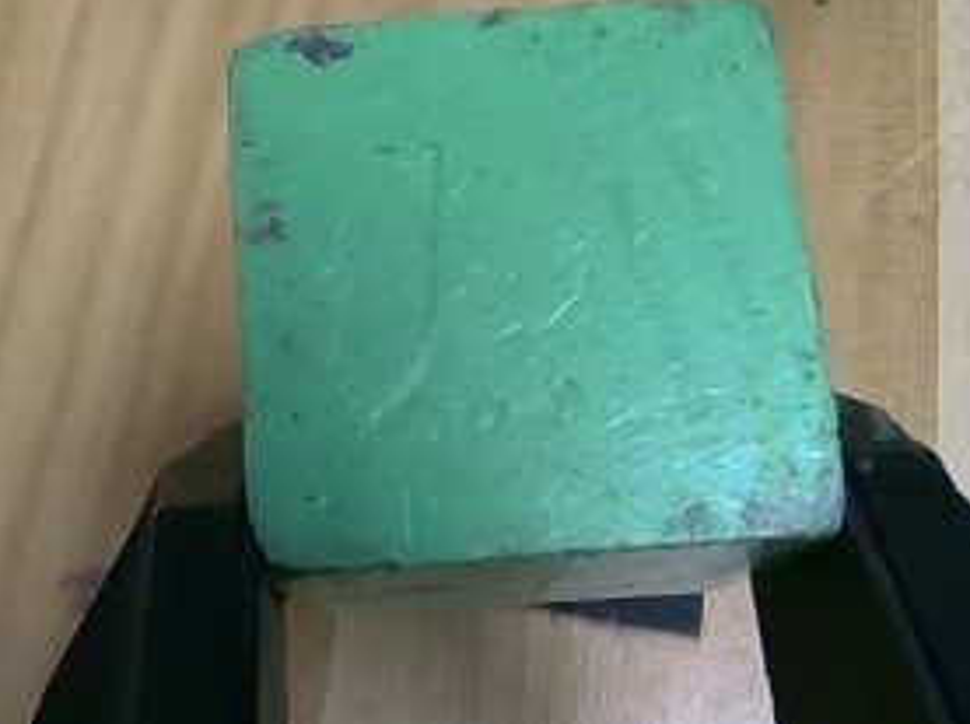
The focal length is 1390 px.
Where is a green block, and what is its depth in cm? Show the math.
Position in the image: (530, 334)
Edge pixels: (242, 328), (811, 283)
Size in the image = √((811 − 242)² + (328 − 283)²) = 571 px
Real size ≈ 4.2 cm
Depth = focal length × real size / size in the image = 1390 × 4.2 / 571 = 10.2 cm
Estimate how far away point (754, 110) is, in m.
0.106
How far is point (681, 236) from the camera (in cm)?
10.4
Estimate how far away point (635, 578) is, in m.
0.115
